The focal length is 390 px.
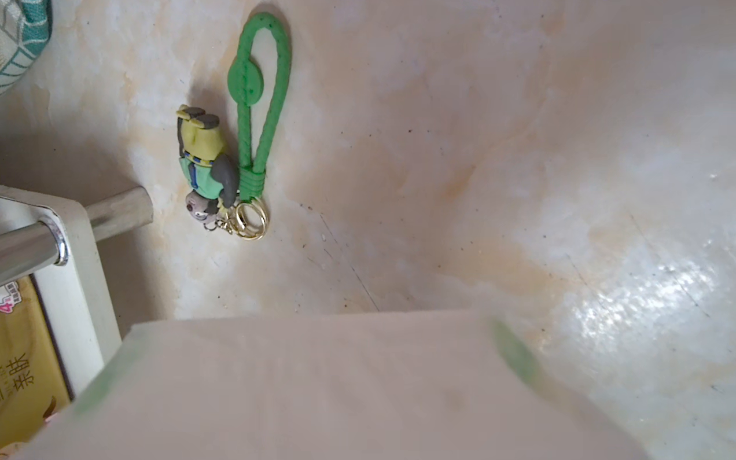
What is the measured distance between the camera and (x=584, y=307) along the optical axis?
0.560 ft

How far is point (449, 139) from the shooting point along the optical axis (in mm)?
169

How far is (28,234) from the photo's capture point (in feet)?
0.66

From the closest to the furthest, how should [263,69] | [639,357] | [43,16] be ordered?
[639,357]
[263,69]
[43,16]

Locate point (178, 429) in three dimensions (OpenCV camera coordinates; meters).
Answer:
(-0.035, 0.034, 0.068)

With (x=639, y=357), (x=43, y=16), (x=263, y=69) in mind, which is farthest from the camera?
(x=43, y=16)

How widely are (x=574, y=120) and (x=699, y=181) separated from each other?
41mm

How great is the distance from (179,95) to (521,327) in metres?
0.22

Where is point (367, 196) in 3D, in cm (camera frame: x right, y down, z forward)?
(-0.1, -1.6, 19.4)

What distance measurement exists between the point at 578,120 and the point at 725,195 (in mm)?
48

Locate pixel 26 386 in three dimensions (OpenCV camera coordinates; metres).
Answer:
(-0.243, 0.104, 0.248)

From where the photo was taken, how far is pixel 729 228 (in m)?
0.14

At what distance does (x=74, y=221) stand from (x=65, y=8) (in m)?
0.15

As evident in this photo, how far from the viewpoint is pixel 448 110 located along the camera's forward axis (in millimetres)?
165

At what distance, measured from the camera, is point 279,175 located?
0.21 metres

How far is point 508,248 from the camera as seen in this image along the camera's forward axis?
0.17m

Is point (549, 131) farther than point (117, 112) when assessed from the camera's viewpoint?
No

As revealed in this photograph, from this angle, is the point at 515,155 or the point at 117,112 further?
the point at 117,112

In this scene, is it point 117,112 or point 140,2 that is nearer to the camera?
point 140,2

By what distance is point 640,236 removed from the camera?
155 mm

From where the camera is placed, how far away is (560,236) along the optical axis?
165 millimetres

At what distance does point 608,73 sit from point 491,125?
39mm
